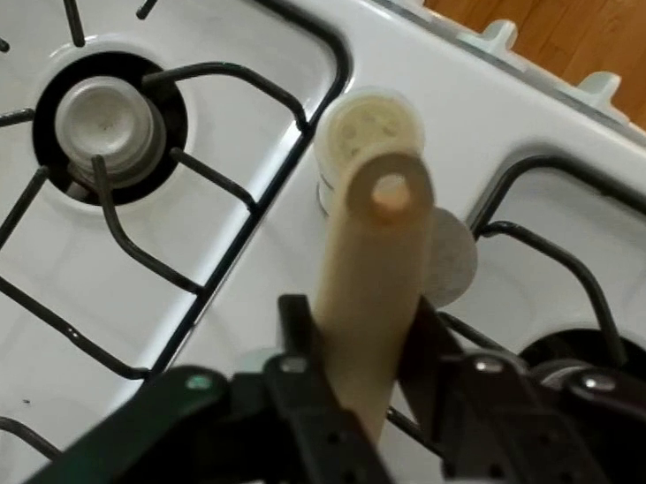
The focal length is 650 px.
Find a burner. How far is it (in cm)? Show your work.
Pixel: (106, 119)
Edges: (34, 128), (186, 128)
Size in pixels = 186 - 34 = 152 px
Physical size ~ 9.9 cm
Distance from the camera = focal length * physical size / size in pixels = 650 * 9.9 / 152 = 42.3 cm
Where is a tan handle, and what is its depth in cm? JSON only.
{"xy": [377, 250], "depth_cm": 13.2}
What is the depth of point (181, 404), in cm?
11.3
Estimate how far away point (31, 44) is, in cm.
41.5
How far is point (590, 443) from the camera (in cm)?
11.6
